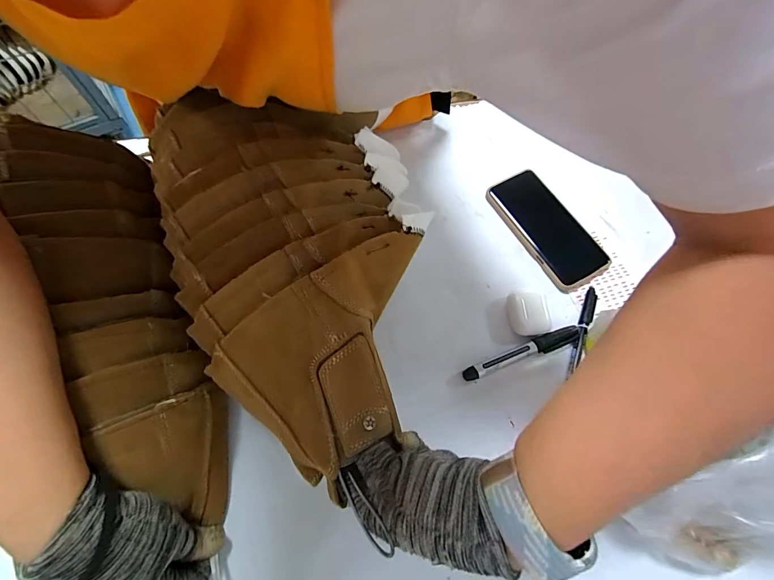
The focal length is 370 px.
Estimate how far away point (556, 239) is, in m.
0.456
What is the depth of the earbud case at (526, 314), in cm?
41.6
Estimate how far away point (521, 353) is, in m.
0.391
